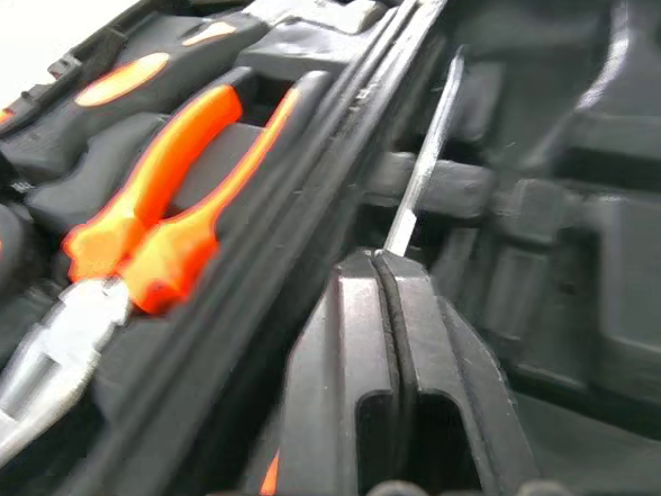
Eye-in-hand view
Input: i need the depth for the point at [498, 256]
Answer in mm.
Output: 109 mm.
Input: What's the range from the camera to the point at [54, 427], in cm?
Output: 9.8 cm.
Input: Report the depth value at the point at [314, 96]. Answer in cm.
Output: 14.7 cm.
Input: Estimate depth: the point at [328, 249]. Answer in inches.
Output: 4.6 in.
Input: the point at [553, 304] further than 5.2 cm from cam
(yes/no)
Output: Yes.
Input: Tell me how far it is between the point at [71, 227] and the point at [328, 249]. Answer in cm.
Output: 8.1 cm.
